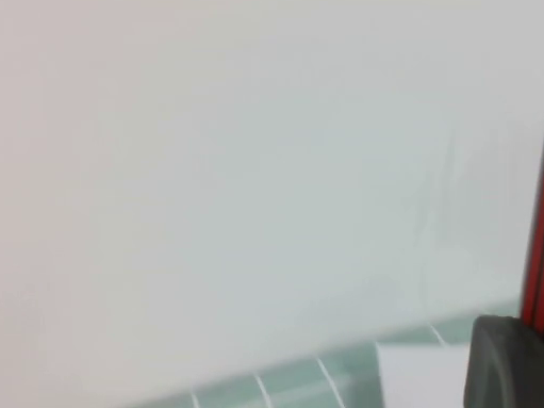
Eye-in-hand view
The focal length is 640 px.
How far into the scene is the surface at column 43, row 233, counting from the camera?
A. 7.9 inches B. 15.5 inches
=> B.
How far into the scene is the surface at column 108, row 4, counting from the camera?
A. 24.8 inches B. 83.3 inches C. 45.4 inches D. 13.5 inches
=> D.
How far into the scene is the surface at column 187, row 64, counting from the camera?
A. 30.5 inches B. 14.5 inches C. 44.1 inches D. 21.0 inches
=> B.
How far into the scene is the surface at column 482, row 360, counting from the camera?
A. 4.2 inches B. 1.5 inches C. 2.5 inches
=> A.
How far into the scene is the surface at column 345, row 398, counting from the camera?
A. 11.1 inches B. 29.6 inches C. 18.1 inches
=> C.
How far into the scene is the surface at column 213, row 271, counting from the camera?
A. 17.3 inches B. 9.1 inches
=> A.
